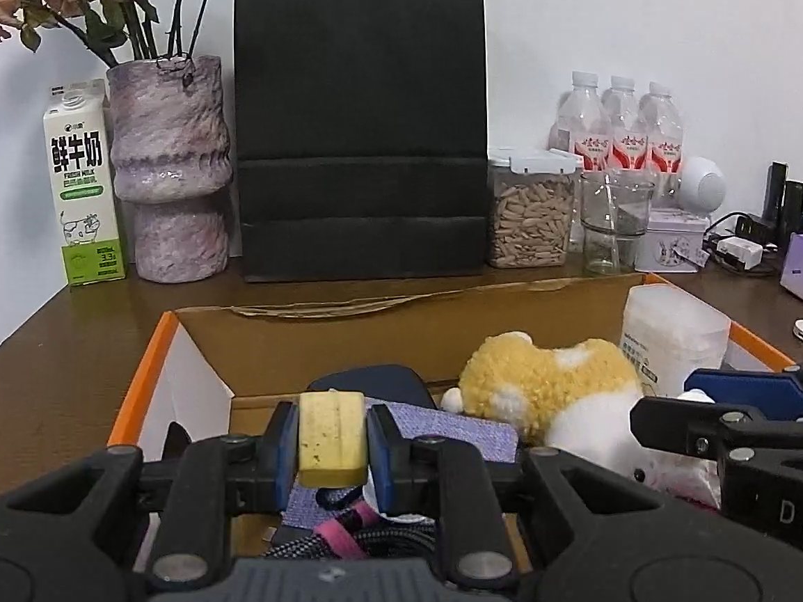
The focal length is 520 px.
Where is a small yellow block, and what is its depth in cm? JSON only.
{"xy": [330, 437], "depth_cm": 13.5}
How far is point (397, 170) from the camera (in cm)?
52.0
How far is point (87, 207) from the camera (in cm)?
54.5
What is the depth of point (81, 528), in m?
0.064
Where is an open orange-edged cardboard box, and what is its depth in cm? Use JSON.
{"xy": [144, 378], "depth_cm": 22.8}
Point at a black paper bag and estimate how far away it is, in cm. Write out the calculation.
Pixel: (358, 120)
Edge pixels: (233, 124), (487, 118)
Size in the image = sqrt((487 - 233)^2 + (124 - 118)^2) = 254 px
Physical size ≈ 25.9 cm
Depth = focal length * physical size / size in the image = 520 * 25.9 / 254 = 53.0 cm
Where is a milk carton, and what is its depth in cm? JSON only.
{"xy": [83, 184], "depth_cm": 53.6}
